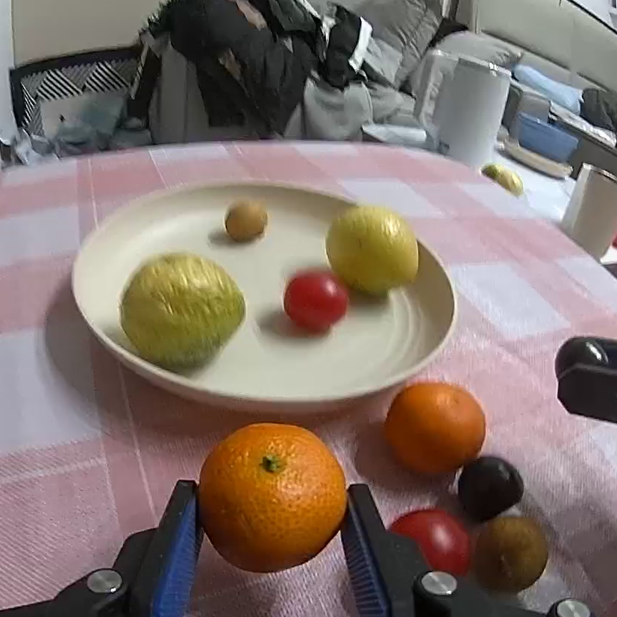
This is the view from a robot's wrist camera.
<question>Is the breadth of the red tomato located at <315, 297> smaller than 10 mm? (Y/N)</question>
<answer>N</answer>
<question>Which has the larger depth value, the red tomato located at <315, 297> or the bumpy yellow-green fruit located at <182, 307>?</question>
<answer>red tomato</answer>
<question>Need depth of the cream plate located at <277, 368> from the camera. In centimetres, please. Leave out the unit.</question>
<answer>21</answer>
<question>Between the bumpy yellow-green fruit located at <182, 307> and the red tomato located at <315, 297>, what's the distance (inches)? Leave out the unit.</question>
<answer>3</answer>
